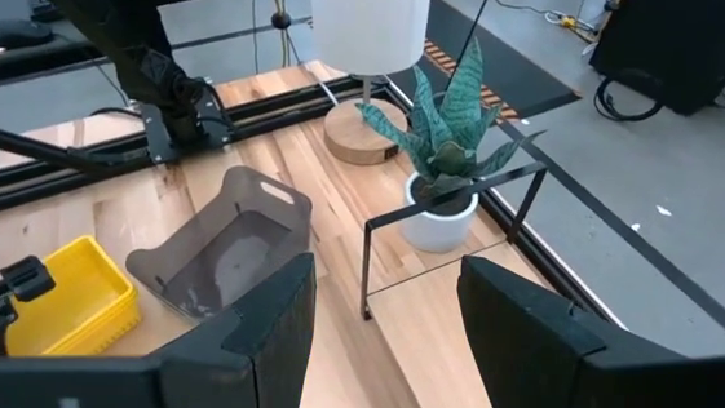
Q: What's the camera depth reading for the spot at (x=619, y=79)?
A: 7.4 feet.
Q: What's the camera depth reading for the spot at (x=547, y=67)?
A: 8.3 feet.
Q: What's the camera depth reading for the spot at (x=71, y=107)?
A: 7.1 feet.
